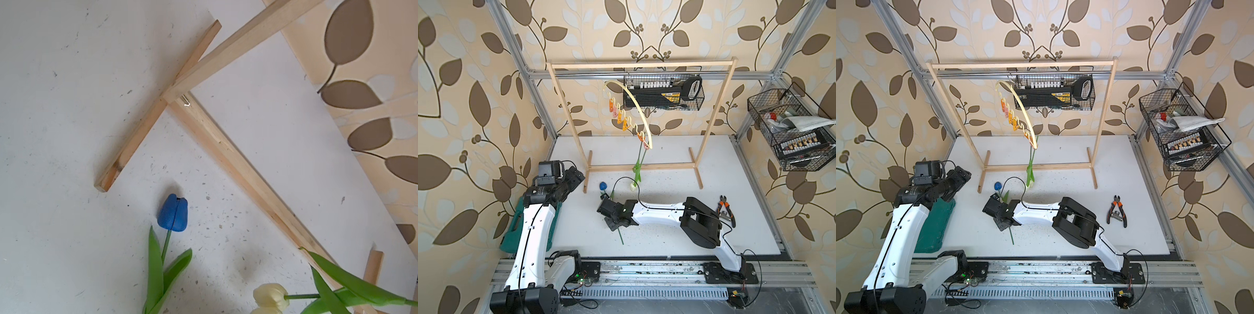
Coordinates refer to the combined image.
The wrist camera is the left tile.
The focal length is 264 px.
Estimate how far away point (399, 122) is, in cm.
50.4
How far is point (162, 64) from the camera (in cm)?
34.5
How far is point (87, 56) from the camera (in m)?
0.29
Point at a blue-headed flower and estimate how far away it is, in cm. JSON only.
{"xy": [172, 213], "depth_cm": 31.3}
